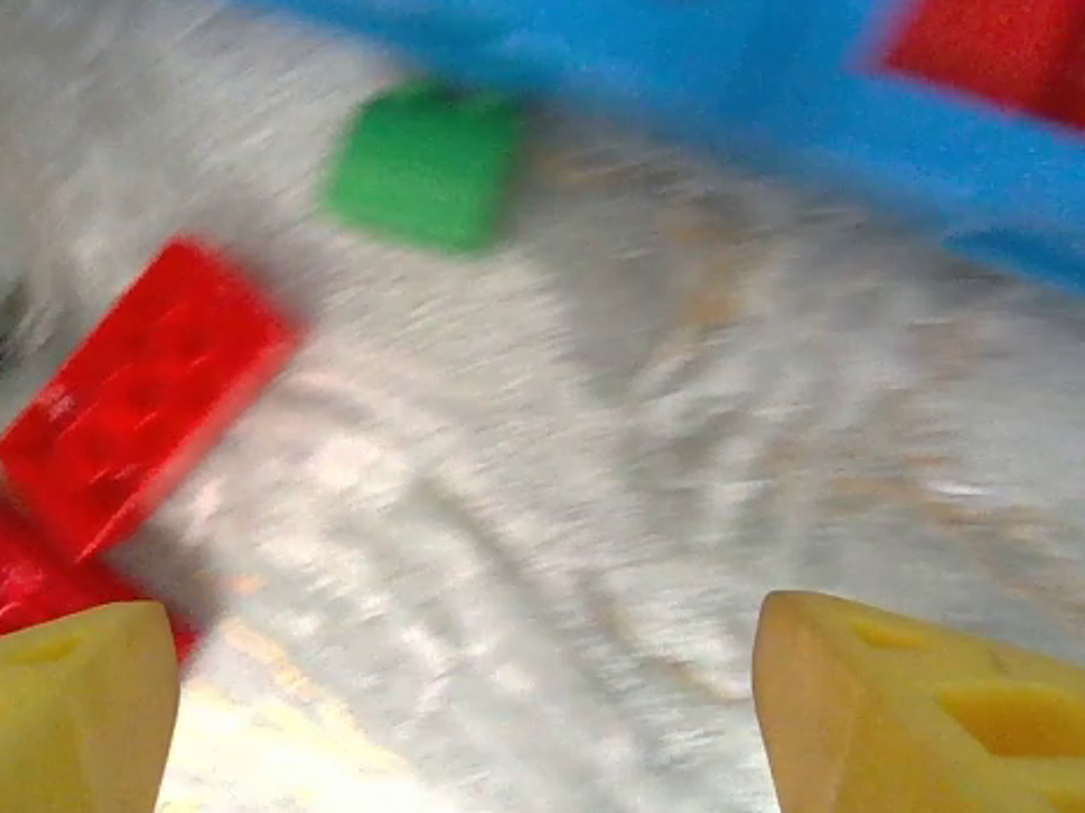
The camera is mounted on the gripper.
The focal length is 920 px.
Tapping the red plastic brick near (188, 347) on its right edge sends it which way, away from the centre or toward the centre of the image?
1) toward the centre
2) away from the centre
Answer: 2
If the arm picks up objects in order from the right of the image to the left, which does it grab first, the red plastic brick near (188, 347) or the green lego near (422, 176)?
1) the green lego
2) the red plastic brick
Answer: 1
